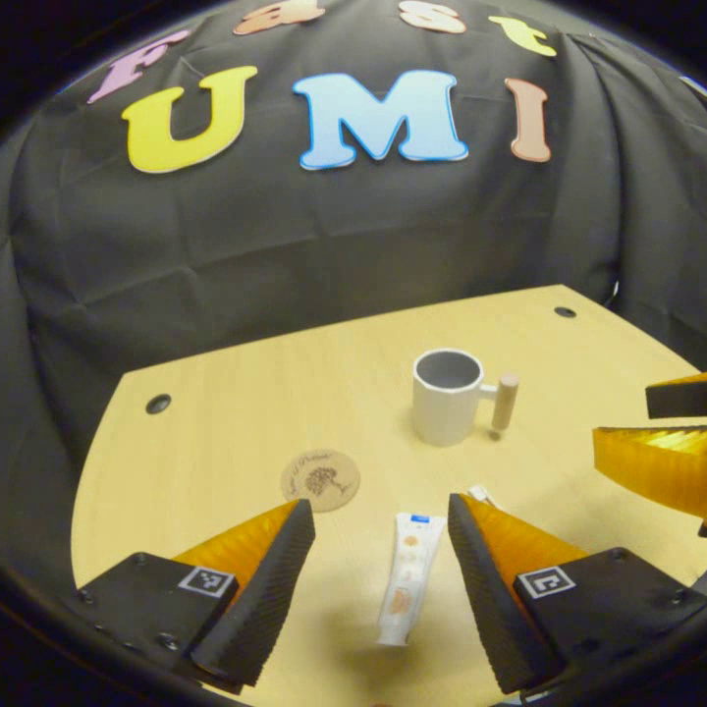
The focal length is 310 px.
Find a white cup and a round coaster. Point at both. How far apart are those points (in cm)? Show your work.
White cup: pixel (448, 391), depth ~ 30.7 cm
Round coaster: pixel (321, 474), depth ~ 31.8 cm
Gap in the image plane ~ 17.3 cm
Depth gap = 31.8 - 30.7 = 1.1 cm
Distance = sqrt(gap in the image plane**2 + depth gap**2) = sqrt(17.3**2 + 1.1**2) = 17.3 cm
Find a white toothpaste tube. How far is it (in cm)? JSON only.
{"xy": [417, 538], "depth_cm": 24.9}
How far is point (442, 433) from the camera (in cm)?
34.1
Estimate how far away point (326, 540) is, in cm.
24.9
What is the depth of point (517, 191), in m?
0.699
